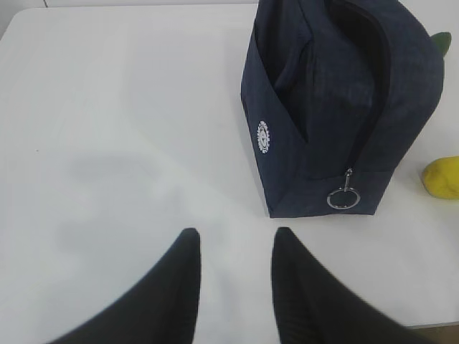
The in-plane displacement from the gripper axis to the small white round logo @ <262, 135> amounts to 3 cm to the right and 3 cm down.
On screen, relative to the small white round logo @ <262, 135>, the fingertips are lower.
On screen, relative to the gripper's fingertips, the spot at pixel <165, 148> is higher.
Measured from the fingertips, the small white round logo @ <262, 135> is 25 cm away.
